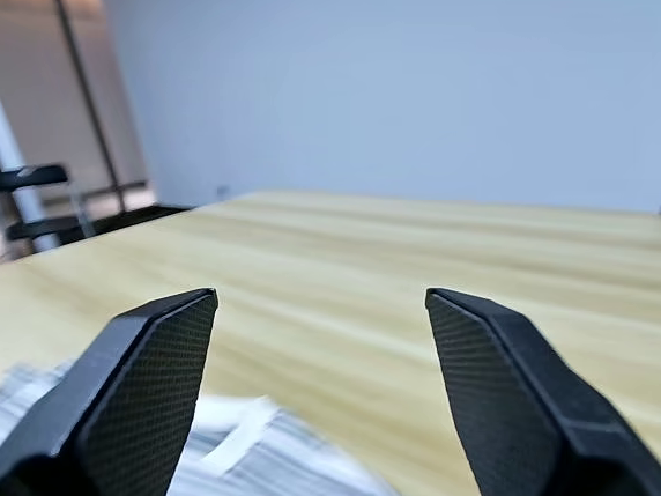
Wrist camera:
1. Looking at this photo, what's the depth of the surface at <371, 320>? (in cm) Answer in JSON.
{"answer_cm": 35.3}
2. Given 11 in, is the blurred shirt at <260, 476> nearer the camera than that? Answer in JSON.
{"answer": true}
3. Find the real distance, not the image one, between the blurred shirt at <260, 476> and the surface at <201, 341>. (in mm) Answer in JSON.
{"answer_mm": 143}
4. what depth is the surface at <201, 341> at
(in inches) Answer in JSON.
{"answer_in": 3.6}
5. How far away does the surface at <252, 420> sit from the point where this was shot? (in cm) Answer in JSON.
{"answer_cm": 22.4}
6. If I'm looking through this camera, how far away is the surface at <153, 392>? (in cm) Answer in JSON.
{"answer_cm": 6.7}
